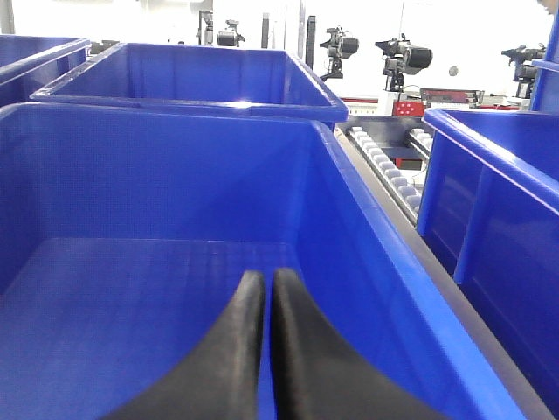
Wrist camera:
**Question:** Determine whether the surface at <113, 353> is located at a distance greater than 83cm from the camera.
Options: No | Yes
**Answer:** No

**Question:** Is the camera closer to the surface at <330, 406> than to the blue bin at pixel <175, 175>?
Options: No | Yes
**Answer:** Yes

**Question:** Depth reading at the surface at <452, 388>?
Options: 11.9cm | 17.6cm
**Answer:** 17.6cm

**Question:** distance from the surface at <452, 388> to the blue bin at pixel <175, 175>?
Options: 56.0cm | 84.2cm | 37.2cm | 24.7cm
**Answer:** 37.2cm

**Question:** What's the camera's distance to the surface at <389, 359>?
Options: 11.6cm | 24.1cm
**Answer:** 24.1cm

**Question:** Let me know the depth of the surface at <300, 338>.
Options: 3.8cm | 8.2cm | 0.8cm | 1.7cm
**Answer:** 8.2cm

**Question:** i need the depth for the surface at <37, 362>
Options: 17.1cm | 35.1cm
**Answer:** 35.1cm

